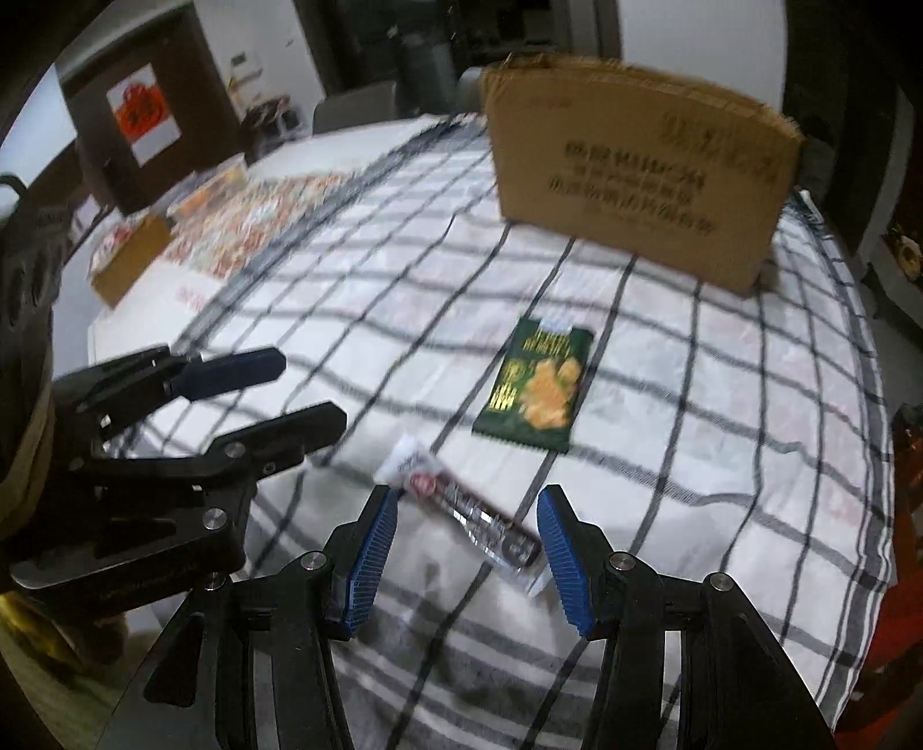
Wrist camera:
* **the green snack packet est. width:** 0.05 meters
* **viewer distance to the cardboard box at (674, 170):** 0.17 meters
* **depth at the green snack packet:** 0.19 meters
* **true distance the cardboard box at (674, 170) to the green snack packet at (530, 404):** 0.19 meters
